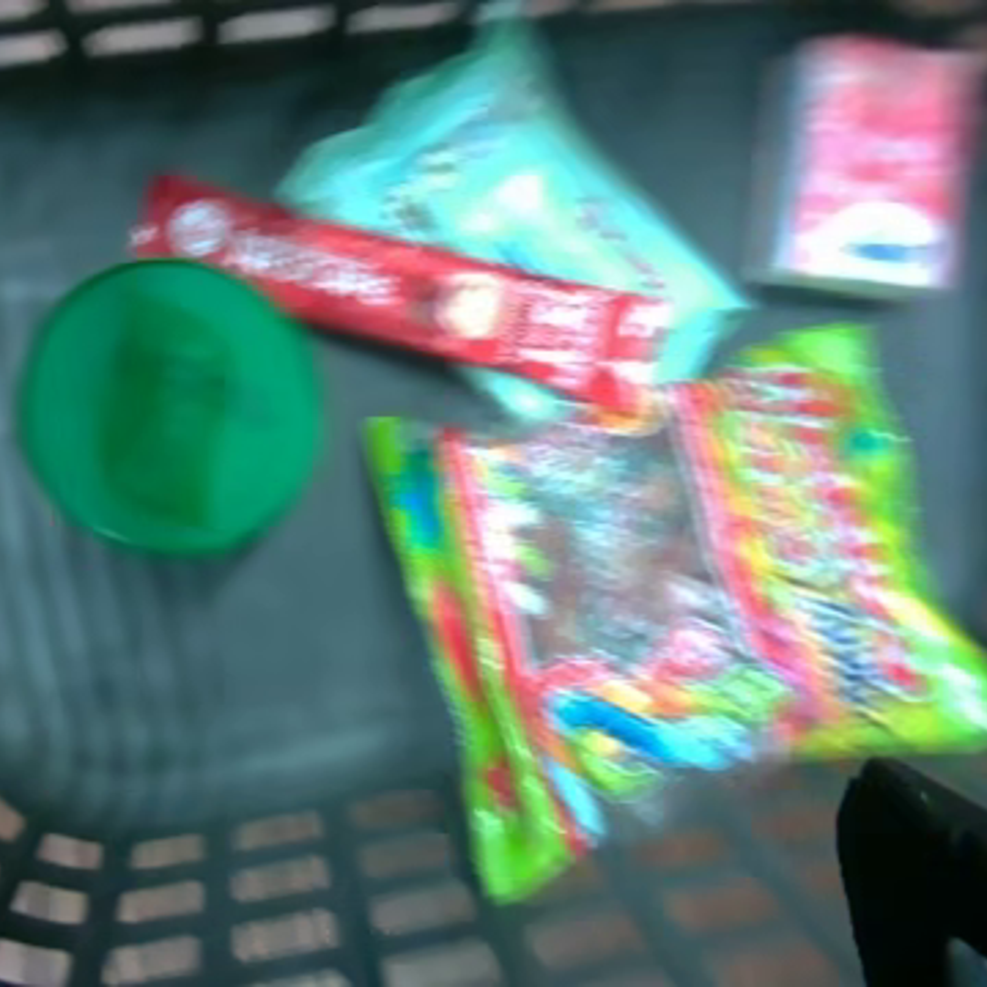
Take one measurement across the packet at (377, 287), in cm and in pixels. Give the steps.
Actual span ≈ 15.5 cm
Endpoints: (142, 227), (649, 358)
Span in pixels = sqrt((649 - 142)^2 + (358 - 227)^2) = 524 px
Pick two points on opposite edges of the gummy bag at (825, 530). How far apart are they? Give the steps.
Actual span ≈ 13.1 cm
Endpoints: (749, 352), (919, 750)
Span in pixels = sqrt((919 - 749)^2 + (750 - 352)^2) = 433 px
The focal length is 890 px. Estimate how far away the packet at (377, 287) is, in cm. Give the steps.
Depth = focal length * actual span / span in pixels = 890 * 15.5 / 524 = 26.3 cm
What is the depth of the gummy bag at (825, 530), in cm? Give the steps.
Depth = focal length * actual span / span in pixels = 890 * 13.1 / 433 = 26.9 cm
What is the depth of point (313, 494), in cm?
28.5
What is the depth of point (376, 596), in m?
0.292
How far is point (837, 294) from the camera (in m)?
0.298
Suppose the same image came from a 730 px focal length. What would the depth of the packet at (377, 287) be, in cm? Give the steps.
Depth = focal length * actual span / span in pixels = 730 * 15.5 / 524 = 21.6 cm
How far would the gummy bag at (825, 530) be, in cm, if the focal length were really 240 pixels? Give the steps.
Depth = focal length * actual span / span in pixels = 240 * 13.1 / 433 = 7.3 cm
